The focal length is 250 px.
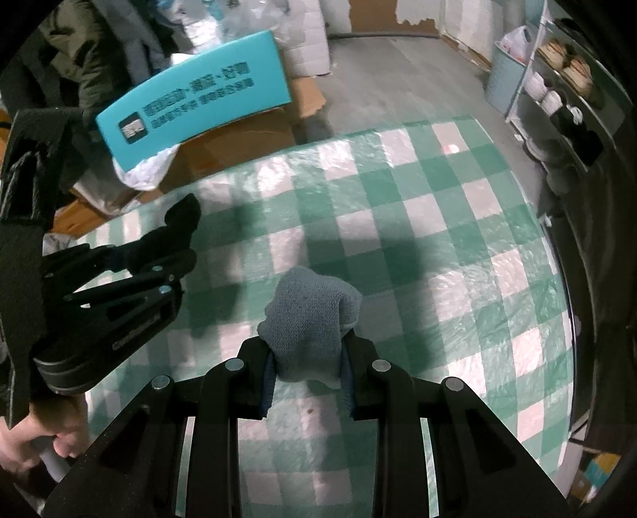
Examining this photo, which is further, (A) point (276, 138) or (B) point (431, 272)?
(A) point (276, 138)

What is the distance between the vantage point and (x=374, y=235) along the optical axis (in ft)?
0.642

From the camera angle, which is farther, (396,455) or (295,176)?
(295,176)

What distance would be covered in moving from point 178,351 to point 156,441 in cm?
18.2

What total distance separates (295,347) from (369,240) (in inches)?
5.00

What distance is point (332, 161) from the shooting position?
209 mm

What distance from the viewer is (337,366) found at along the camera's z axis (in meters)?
0.094

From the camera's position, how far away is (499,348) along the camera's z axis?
0.142m

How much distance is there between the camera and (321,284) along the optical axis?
101 millimetres

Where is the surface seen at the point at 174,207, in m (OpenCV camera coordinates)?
(-0.108, -0.041, 0.174)

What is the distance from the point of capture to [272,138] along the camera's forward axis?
445 millimetres

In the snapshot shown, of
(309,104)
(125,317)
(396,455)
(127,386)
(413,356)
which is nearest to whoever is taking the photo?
(396,455)

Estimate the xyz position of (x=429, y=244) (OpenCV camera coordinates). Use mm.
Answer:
(99, -11, 183)

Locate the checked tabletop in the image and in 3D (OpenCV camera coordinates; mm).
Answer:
(458, 255), at (122, -2, 173)

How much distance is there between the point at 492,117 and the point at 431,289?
0.974 metres

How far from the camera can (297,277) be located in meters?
0.104

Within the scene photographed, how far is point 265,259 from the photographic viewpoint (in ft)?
0.678

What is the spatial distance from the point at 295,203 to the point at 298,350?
145mm
